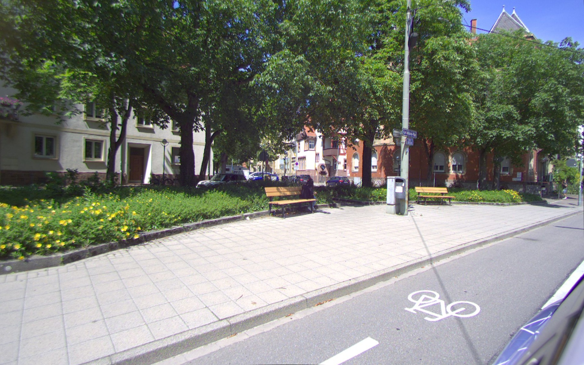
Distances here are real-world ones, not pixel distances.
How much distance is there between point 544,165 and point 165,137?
45.2 meters

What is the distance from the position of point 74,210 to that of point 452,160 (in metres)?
38.1

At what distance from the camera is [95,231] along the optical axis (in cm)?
470

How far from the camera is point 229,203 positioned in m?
8.26

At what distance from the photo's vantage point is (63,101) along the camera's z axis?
17405 millimetres

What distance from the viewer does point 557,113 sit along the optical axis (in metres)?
17.4

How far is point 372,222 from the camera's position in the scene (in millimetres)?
8538

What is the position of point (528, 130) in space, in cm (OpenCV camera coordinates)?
(1429, -276, 1798)

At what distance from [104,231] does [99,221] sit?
181 mm

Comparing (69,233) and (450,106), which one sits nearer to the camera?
(69,233)

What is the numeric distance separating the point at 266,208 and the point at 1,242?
20.1 feet

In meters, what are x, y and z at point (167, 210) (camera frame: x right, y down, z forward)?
(-2.58, 0.66, 6.47)

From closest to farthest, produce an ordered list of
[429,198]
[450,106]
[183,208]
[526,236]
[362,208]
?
[183,208] < [526,236] < [362,208] < [450,106] < [429,198]

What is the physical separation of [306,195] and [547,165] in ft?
148

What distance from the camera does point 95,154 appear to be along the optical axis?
23.8m

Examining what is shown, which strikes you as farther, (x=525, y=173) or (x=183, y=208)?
(x=525, y=173)

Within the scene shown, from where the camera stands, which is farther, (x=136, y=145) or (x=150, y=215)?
(x=136, y=145)

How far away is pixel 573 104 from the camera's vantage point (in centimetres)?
1749

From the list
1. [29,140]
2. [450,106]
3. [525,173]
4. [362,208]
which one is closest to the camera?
[362,208]

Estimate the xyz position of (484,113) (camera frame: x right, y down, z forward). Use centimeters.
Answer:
(1213, -389, 1867)

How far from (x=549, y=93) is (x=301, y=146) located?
160 feet

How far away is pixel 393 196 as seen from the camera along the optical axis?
10922 mm

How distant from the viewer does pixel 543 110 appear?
21215 millimetres
